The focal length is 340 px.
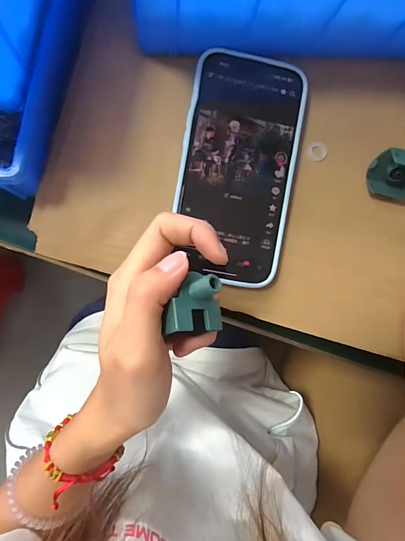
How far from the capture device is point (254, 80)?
0.226m

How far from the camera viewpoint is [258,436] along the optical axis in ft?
1.169

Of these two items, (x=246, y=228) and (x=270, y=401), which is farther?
(x=270, y=401)

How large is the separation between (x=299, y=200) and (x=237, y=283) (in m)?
0.076

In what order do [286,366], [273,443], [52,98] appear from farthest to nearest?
[286,366]
[273,443]
[52,98]

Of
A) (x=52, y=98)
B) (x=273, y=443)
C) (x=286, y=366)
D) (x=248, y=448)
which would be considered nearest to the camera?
(x=52, y=98)

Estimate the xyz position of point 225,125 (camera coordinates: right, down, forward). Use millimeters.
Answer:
(15, -95, 224)

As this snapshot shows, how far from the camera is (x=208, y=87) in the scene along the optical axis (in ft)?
0.725

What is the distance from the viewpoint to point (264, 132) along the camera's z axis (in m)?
0.226

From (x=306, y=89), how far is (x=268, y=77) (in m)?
0.026

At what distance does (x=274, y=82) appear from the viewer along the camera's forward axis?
228mm

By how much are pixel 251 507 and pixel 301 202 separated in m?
0.215

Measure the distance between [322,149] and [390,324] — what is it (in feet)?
0.431

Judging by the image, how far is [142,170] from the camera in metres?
0.227

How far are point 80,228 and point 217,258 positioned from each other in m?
0.109

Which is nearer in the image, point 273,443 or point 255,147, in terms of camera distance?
point 255,147

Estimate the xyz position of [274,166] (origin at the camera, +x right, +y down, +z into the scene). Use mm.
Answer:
(48, -69, 227)

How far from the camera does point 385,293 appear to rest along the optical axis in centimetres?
23.6

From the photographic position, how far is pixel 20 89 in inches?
7.30

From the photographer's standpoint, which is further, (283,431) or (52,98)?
(283,431)

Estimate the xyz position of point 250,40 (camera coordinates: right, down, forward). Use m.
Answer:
(0.030, -0.143, 0.213)

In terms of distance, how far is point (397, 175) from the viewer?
0.764ft

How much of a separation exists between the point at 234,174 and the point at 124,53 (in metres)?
0.111
